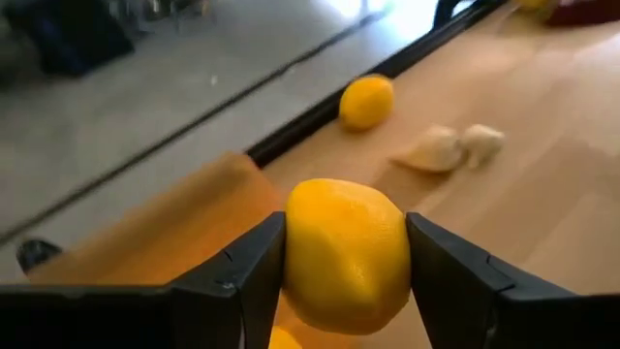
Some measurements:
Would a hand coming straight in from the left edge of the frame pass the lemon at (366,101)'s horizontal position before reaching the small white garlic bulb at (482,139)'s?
Yes
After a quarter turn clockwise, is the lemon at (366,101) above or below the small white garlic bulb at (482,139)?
Above
